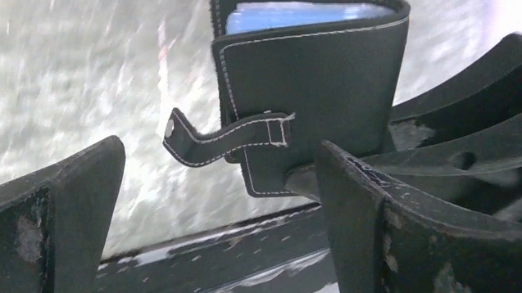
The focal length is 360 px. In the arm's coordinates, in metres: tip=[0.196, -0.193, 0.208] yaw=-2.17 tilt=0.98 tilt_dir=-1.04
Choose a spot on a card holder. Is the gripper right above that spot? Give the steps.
Card holder: at (307, 74)
Going straight down, the gripper lands at: (204, 139)
Error right in the picture ≈ 0.029 m
Error up in the picture ≈ 0.029 m
Picture right, in the arm's axes = (cos(yaw), sin(yaw)) = (cos(-2.17), sin(-2.17)) = (-0.564, -0.826)
Picture up, in the arm's axes = (-sin(yaw), cos(yaw)) = (0.826, -0.564)
Move = error right × picture right + error up × picture up = 0.029 × (-0.564, -0.826) + 0.029 × (0.826, -0.564) = (0.008, -0.040) m
Goal = tip + move = (0.196, -0.193) + (0.008, -0.040) = (0.204, -0.233) m
Distance to move = √(0.008² + (-0.040)²) = 0.041 m
Lined up (within 0.02 m)? 0.041 ≥ 0.02, so no
